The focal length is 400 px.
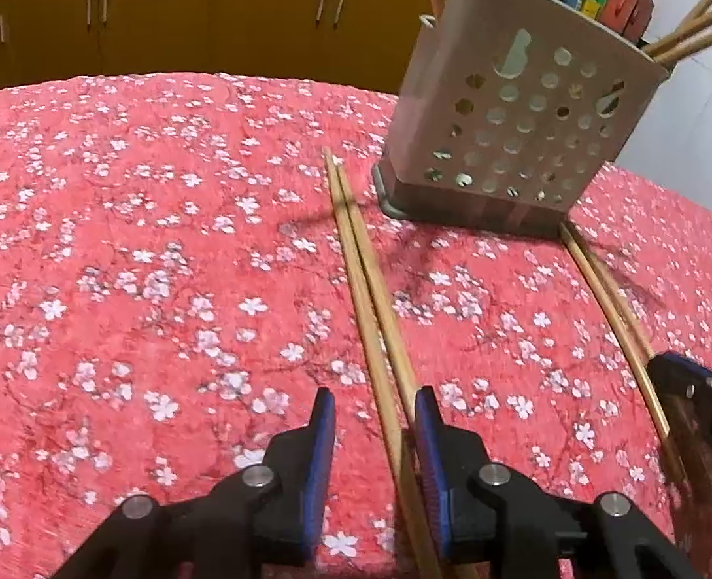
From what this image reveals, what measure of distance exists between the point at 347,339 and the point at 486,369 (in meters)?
0.064

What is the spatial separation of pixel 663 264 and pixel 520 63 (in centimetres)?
25.9

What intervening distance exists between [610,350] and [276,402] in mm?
185

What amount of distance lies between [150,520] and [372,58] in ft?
4.671

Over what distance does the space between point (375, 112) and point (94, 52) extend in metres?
1.269

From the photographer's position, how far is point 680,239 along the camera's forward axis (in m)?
0.349

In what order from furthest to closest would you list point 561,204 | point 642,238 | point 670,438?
point 642,238
point 561,204
point 670,438

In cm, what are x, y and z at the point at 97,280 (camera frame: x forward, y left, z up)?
(15.3, 11.6, 0.5)

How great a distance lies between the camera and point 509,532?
59 millimetres

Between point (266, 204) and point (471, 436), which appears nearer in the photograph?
point (471, 436)

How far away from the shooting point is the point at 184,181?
0.208 metres

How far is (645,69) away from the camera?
0.149m

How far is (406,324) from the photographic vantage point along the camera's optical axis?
17.7cm

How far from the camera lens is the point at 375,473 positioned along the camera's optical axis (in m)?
0.130

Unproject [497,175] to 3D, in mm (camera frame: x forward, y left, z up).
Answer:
(210, -79, 65)

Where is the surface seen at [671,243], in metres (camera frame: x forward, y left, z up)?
(0.328, -0.333, 0.052)

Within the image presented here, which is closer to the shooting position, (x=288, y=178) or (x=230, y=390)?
(x=230, y=390)

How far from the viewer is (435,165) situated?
0.664 ft

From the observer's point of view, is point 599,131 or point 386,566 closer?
point 386,566

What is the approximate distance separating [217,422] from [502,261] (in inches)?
6.88

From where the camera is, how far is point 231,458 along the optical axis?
122mm

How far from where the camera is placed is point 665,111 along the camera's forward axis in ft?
4.392

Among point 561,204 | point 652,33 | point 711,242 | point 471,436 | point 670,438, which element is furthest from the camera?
point 652,33
